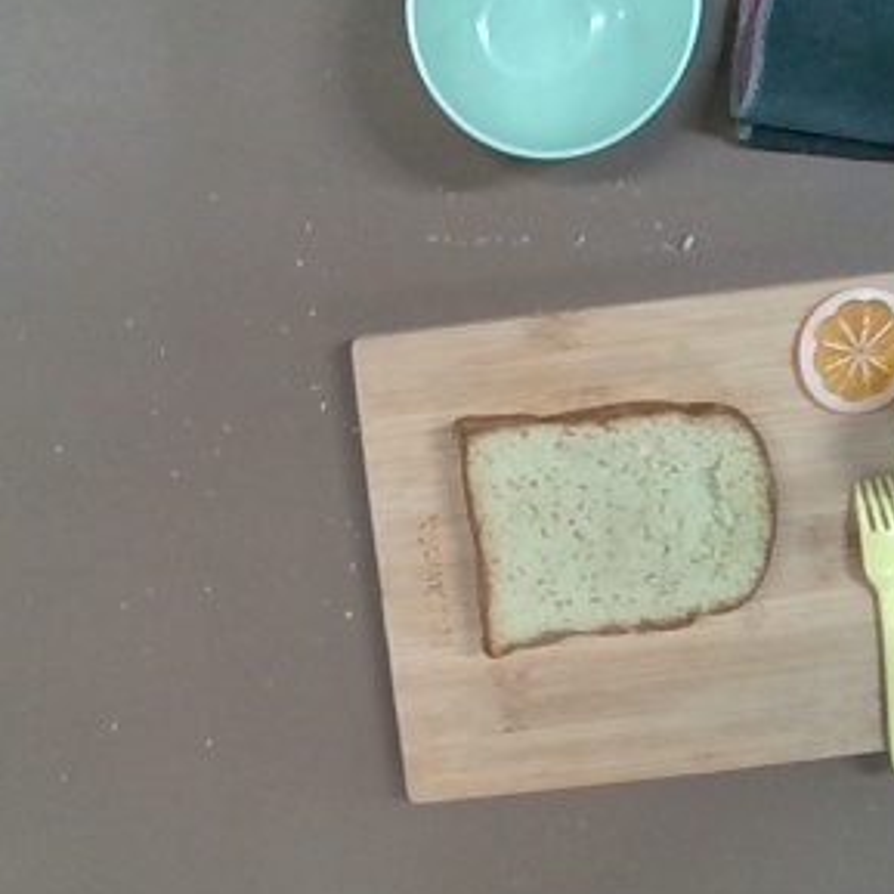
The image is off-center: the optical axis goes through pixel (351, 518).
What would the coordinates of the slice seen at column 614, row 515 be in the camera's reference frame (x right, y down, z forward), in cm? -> (12.5, -0.2, 56.8)
